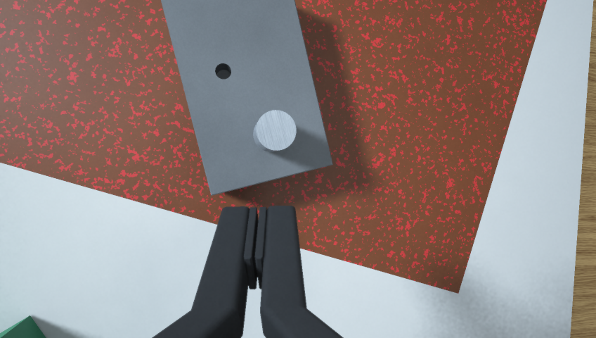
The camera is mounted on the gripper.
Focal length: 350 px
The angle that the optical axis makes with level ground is 80°.
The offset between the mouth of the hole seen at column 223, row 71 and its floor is 0.013m.
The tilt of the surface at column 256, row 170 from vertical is 90°.
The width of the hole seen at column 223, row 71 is 0.008m.
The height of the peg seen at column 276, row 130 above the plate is 0.025m.
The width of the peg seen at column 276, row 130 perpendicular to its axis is 0.018m.
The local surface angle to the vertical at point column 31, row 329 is 0°.
